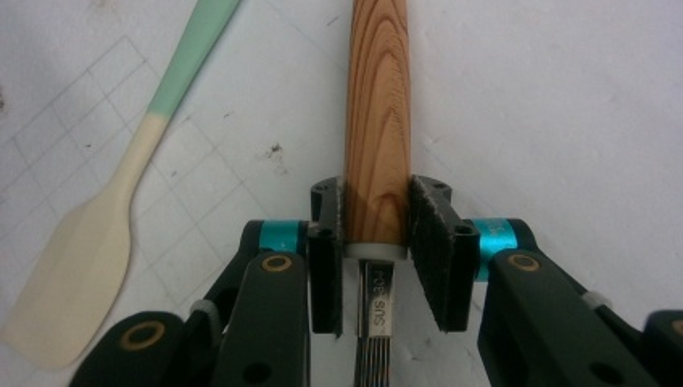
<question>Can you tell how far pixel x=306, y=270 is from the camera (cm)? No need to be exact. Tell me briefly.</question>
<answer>Pixel x=306, y=270 lies at roughly 7 cm from the camera.</answer>
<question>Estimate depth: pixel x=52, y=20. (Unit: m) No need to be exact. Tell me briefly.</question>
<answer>The z-distance from the camera to pixel x=52, y=20 is 0.17 m.</answer>
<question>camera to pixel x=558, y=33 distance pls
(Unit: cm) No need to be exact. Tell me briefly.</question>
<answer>Pixel x=558, y=33 is at a depth of 12 cm.</answer>
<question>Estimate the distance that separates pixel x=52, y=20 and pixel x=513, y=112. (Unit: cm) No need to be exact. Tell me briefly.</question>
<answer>Pixel x=513, y=112 lies at a distance from pixel x=52, y=20 of about 22 cm.</answer>
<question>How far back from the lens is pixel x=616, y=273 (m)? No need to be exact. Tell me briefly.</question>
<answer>Pixel x=616, y=273 lies at roughly 0.10 m from the camera.</answer>
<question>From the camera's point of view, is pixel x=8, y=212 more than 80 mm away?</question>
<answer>Yep</answer>
